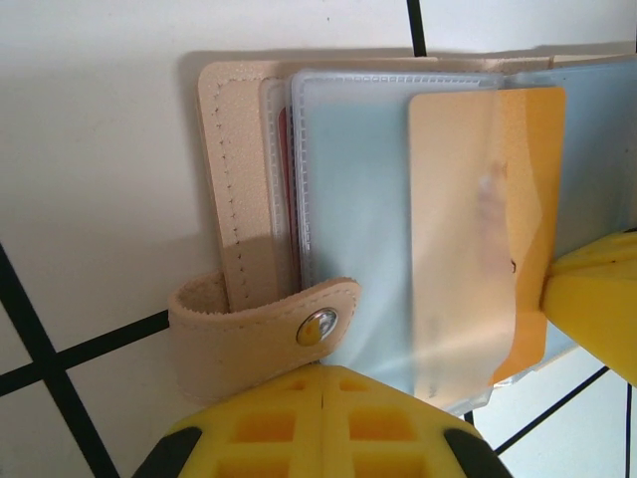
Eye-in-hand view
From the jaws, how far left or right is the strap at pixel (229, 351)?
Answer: left by 1.7cm
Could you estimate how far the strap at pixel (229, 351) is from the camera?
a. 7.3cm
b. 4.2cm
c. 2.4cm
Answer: a.
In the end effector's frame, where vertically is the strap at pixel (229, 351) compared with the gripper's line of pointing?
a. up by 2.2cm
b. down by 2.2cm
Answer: a.
